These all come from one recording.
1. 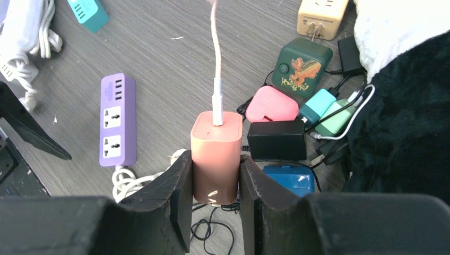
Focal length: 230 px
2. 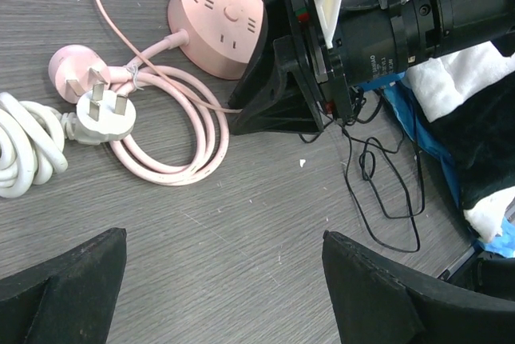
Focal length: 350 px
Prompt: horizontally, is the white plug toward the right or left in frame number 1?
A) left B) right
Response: B

